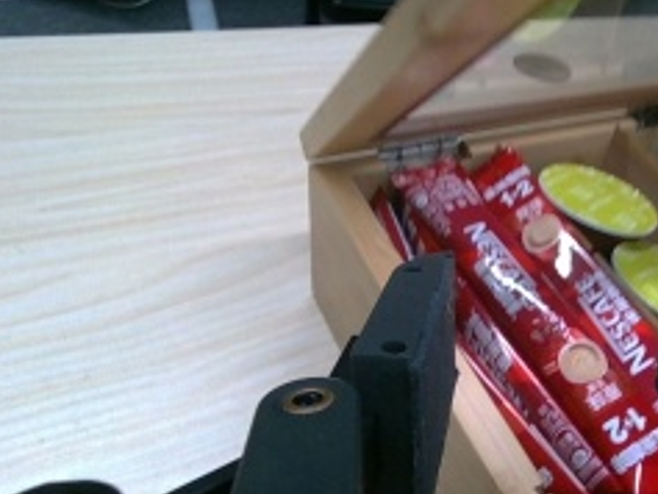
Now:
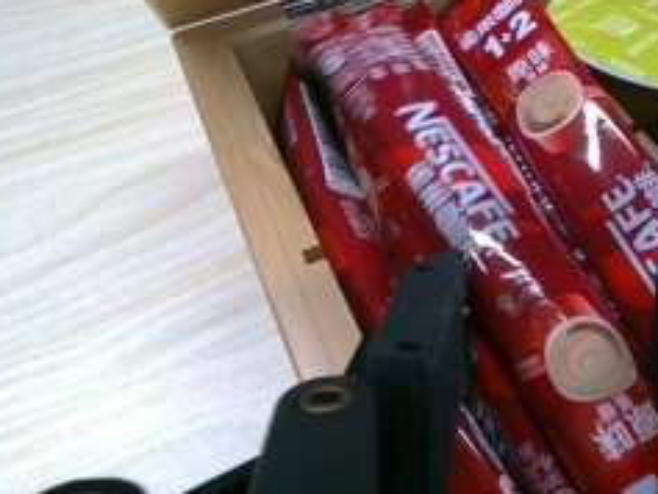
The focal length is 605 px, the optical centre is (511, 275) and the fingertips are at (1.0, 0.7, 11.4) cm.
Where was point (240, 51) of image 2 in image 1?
[358, 181]
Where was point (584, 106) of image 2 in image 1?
[562, 236]
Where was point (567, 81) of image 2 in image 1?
[553, 221]
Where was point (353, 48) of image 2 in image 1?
[431, 187]
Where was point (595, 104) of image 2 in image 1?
[570, 235]
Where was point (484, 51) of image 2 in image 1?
[501, 200]
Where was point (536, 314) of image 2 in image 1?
[553, 340]
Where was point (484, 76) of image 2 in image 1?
[503, 214]
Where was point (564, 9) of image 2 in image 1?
[550, 179]
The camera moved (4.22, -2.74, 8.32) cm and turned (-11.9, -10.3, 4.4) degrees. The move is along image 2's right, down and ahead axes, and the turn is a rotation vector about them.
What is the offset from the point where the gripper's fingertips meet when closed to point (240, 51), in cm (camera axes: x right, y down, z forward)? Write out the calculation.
Same point in image 1: (358, 181)
Lens distortion: small
Without the rotation = (358, 181) rotated by (11.9, 10.3, -4.4) degrees = (453, 59)
Disparity in x = 453 - 240 = 213 px
Pixels from centre = 453 - 511 = -58 px
Depth = (focal length * move right - pixels from centre * move ahead) / disparity = (605 * 4.22 - (-58) * 8.32) / 213 = (2553.1 - (-482.56)) / 213 = 3035.66 / 213 = 14.3 cm
Right of the camera = (x - centre x) * depth / focal length = (240 - 511) * 14.3 / 605 = -6.4 cm
Down from the camera = (y - centre y) * depth / focal length = (51 - 275) * 14.3 / 605 = -5.3 cm
Offset = (right, down, depth) - fingertips = (-6.4, -5.3, 14.3) - (1.0, 0.7, 11.4) = (-7.4, -6.0, 2.9) cm
Between the fingers? no
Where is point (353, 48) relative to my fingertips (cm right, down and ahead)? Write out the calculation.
Same point in image 1: (431, 187)
Lens distortion: small
Without the rotation = (431, 187) rotated by (11.9, 10.3, -4.4) degrees = (527, 56)
Disparity in x = 527 - 353 = 174 px
Pixels from centre = 527 - 511 = 16 px
Depth = (focal length * move right - pixels from centre * move ahead) / disparity = (605 * 4.22 - 16 * 8.32) / 174 = (2553.1 - 133.12) / 174 = 2419.98 / 174 = 13.9 cm
Right of the camera = (x - centre x) * depth / focal length = (353 - 511) * 13.9 / 605 = -3.6 cm
Down from the camera = (y - centre y) * depth / focal length = (48 - 275) * 13.9 / 605 = -5.2 cm
Offset = (right, down, depth) - fingertips = (-3.6, -5.2, 13.9) - (1.0, 0.7, 11.4) = (-4.6, -5.9, 2.5) cm
Between the fingers? no
